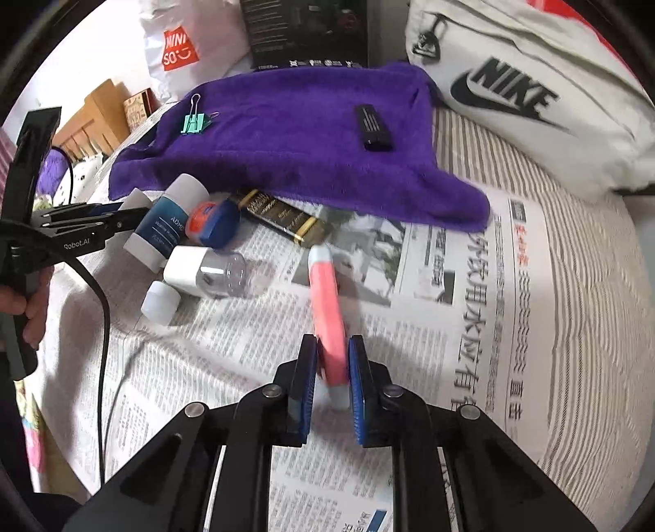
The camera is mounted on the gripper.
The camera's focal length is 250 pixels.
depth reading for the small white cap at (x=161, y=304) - 0.13 metres.
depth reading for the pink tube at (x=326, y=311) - 0.12 metres.
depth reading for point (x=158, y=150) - 0.23 metres.
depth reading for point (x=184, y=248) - 0.14 metres.
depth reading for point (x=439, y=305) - 0.14 metres.
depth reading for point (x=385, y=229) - 0.16 metres.
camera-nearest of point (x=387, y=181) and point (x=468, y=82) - Point (x=387, y=181).
